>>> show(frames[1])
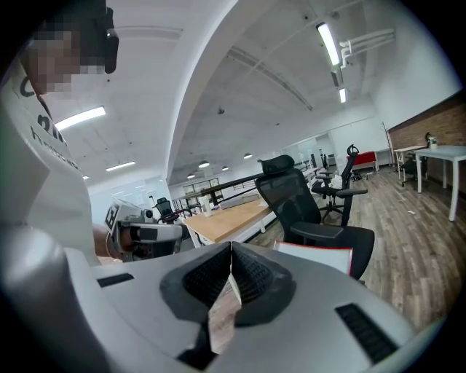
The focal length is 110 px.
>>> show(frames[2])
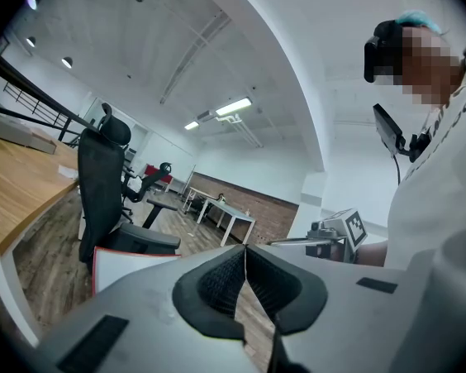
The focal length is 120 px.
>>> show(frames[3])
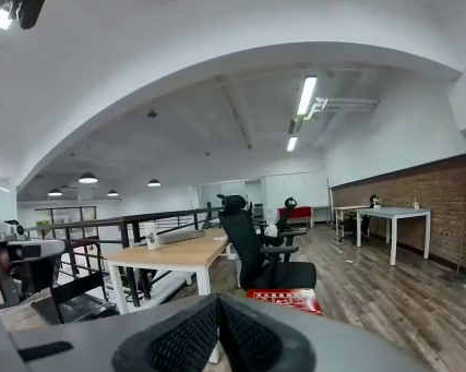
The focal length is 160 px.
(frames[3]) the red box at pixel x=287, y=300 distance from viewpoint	27 in
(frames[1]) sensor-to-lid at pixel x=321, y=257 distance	14 in
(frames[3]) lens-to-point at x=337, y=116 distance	150 in
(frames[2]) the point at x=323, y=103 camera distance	55 in
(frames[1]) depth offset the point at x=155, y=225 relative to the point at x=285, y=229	-21 in
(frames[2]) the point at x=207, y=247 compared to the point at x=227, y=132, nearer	the point at x=207, y=247
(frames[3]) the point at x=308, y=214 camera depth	224 in
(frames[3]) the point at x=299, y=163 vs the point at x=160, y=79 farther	the point at x=299, y=163
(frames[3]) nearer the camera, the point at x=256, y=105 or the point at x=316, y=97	the point at x=316, y=97
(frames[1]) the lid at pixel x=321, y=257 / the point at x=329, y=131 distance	256 in
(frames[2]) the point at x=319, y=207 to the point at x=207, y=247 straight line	87 in
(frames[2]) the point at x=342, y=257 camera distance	6 in
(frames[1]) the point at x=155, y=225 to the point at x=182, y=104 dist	63 in
